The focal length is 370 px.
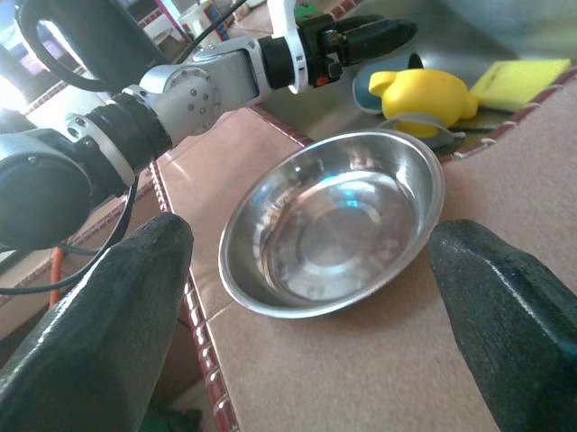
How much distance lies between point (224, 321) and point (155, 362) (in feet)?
0.549

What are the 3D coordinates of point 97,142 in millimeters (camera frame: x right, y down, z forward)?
(-134, -48, 260)

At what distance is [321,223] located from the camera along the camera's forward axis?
252mm

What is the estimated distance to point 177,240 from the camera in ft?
0.290

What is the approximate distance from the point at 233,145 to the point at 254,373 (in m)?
0.274

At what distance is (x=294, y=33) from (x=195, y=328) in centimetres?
24.1

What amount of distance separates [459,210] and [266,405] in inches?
5.78

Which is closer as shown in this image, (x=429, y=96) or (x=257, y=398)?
(x=257, y=398)

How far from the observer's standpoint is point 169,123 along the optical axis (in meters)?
0.282

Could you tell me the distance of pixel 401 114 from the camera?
1.483ft

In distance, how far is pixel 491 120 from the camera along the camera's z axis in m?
0.447

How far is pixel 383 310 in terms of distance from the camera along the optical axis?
183 millimetres

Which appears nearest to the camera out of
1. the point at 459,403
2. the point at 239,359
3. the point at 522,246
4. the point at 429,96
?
the point at 459,403

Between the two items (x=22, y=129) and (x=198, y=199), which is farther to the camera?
(x=198, y=199)

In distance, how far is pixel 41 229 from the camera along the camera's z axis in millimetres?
233

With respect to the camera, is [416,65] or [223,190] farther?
[416,65]

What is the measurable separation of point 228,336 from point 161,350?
0.156 m

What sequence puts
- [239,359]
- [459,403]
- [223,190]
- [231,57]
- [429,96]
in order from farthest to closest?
[429,96]
[223,190]
[231,57]
[239,359]
[459,403]

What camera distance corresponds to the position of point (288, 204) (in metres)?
0.277

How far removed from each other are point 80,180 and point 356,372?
0.208 meters

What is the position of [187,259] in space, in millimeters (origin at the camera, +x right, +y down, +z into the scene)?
(-26, 13, 96)

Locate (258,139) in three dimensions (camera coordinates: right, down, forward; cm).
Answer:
(-2.8, -7.5, 38.8)

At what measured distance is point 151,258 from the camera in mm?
75
